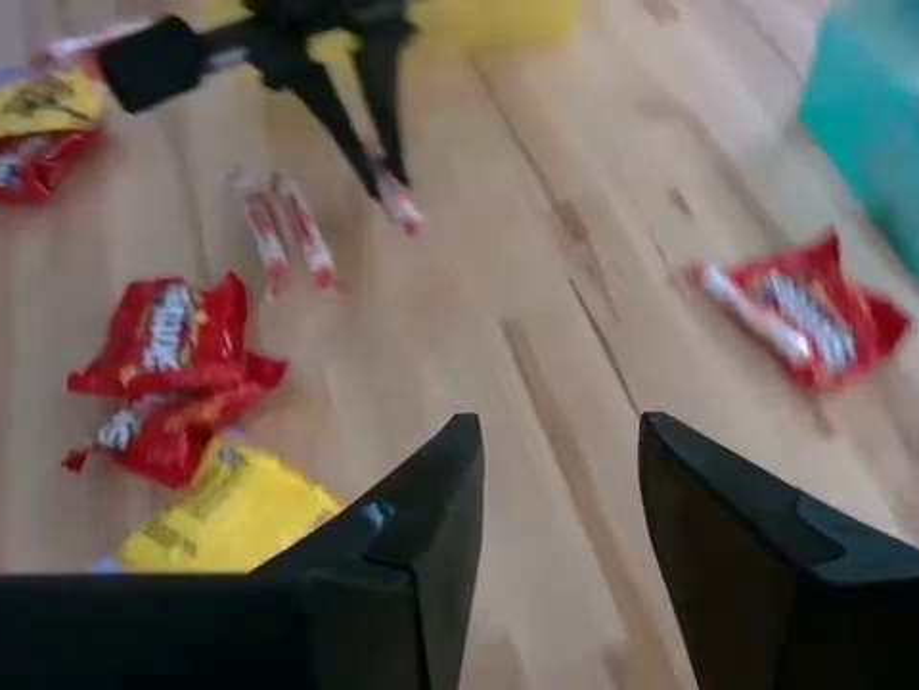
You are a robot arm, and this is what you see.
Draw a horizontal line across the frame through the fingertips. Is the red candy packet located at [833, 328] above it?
yes
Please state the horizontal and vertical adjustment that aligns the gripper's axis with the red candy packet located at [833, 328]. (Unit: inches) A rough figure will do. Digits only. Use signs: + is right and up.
+6, -2
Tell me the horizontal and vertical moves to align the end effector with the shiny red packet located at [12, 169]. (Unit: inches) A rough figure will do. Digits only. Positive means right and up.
-11, +1
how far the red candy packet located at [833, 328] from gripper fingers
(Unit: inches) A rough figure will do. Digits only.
10
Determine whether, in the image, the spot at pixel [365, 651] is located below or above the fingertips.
below
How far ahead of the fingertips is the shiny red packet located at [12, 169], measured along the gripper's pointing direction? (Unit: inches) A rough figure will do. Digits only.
9
